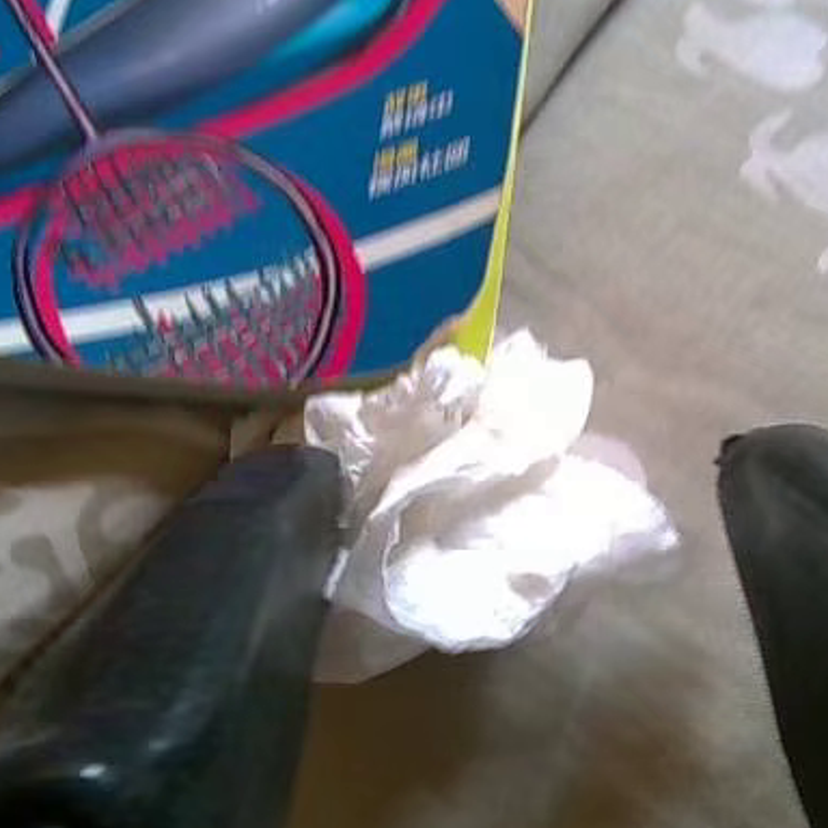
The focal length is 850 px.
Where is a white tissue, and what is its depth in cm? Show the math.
Location: (486, 501)
Opposite edges: (407, 373), (510, 641)
Apparent size = sqrt((510 - 407)^2 + (641 - 373)^2) = 287 px
Real size: about 3.5 cm
Distance = focal length * real size / apparent size = 850 * 3.5 / 287 = 10.4 cm
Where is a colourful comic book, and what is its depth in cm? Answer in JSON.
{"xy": [195, 156], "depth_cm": 11.7}
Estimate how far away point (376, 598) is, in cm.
9.7
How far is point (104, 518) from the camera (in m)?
0.104
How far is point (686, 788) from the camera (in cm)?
10.8
